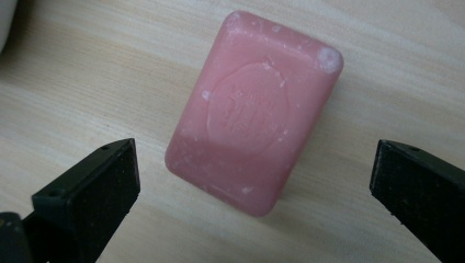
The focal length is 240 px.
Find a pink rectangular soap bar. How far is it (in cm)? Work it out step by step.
Location: (272, 69)
Opposite edges: (209, 192), (290, 30)
Size in pixels = √((290 − 209)² + (192 − 30)²) = 181 px
Real size ≈ 7.3 cm
Distance from the camera = focal length × real size / size in pixels = 240 × 7.3 / 181 = 9.7 cm
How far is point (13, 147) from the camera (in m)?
0.15
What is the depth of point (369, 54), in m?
0.11
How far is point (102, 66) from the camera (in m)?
0.14
